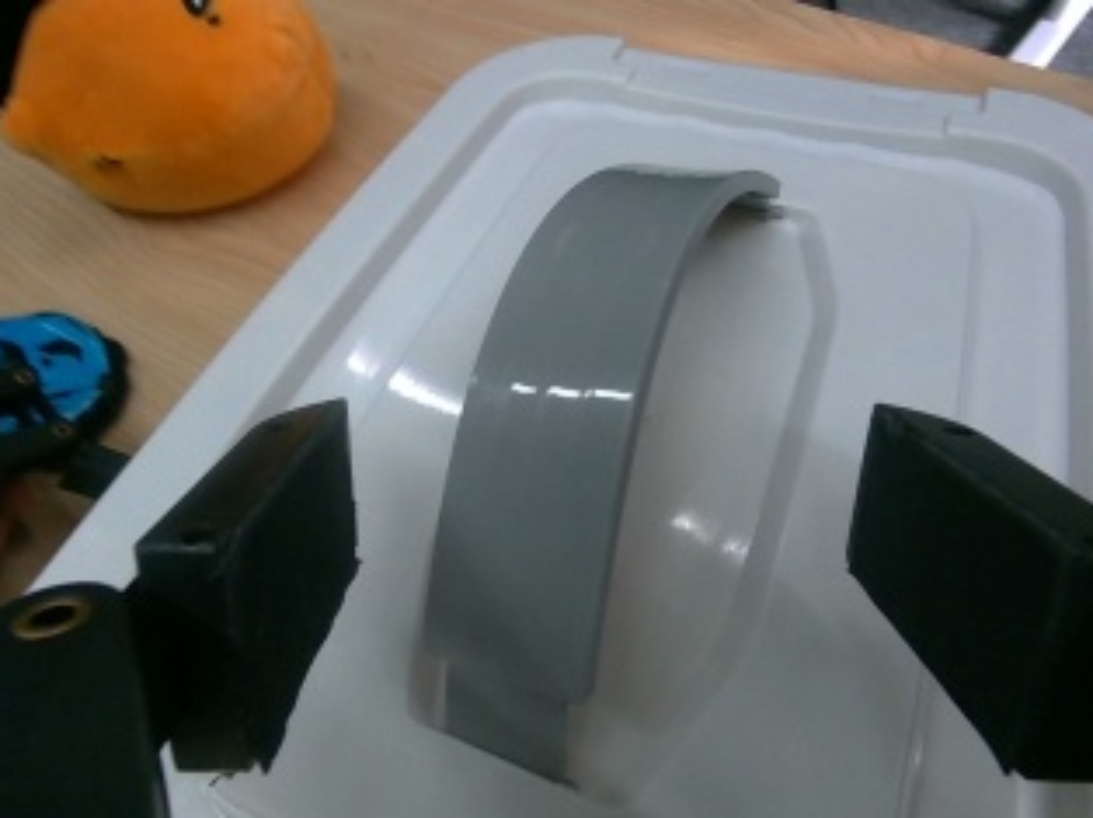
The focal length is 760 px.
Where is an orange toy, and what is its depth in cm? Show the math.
Position in the image: (172, 92)
Edges: (5, 106), (332, 106)
Size in pixels = 332 − 5 = 327 px
Real size ≈ 14.7 cm
Distance from the camera = focal length × real size / size in pixels = 760 × 14.7 / 327 = 34.2 cm
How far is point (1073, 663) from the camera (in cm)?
6.4
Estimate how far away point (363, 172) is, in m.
0.40
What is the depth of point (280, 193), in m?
0.40
